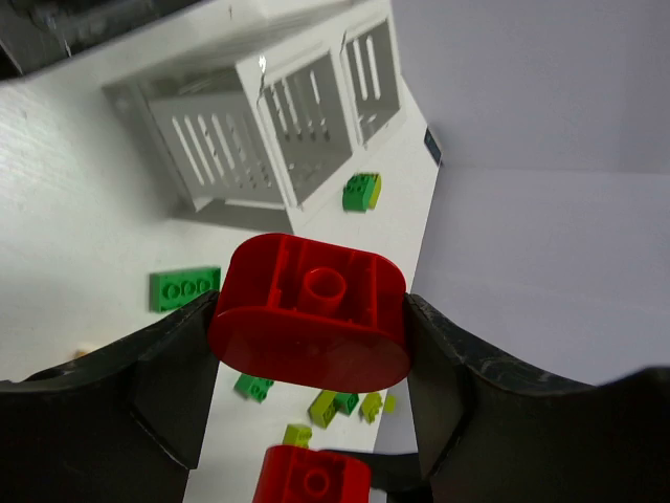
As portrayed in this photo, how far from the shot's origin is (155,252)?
32.5cm

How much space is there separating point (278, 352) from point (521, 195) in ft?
2.659

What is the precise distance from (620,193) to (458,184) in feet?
0.955

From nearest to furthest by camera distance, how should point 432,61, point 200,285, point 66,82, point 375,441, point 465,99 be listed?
1. point 66,82
2. point 200,285
3. point 432,61
4. point 465,99
5. point 375,441

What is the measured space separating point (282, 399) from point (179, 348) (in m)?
0.432

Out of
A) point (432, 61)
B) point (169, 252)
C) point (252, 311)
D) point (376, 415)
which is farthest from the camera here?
point (376, 415)

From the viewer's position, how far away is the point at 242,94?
215 millimetres

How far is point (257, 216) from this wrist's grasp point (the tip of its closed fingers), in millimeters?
150

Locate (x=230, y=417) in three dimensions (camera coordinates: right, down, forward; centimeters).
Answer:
(-10.2, 17.1, 43.1)

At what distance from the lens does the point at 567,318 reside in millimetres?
725

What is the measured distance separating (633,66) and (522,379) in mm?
656

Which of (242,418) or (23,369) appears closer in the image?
(23,369)

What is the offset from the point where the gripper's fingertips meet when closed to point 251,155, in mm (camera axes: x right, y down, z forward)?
(-40, -77, 99)

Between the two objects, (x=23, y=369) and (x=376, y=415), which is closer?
(x=23, y=369)

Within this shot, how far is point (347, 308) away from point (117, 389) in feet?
0.223

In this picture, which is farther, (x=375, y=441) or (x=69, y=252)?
(x=375, y=441)

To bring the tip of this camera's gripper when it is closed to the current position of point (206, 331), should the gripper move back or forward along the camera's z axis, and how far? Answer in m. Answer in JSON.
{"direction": "back", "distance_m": 0.025}

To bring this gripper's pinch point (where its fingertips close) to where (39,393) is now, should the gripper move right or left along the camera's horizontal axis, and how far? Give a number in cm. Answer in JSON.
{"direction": "left", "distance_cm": 3.3}

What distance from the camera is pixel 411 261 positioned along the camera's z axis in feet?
2.650

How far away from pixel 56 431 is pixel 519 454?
66mm

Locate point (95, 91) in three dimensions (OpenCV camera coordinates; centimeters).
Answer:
(-15.2, -10.7, 26.7)

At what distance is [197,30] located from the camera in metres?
0.323

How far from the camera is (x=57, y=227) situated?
26.1 cm

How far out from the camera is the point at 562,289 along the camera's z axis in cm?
74.0

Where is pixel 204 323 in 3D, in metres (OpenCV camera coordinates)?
(-0.036, 0.020, 0.122)

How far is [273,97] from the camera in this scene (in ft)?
1.028

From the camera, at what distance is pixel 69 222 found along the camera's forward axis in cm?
26.7
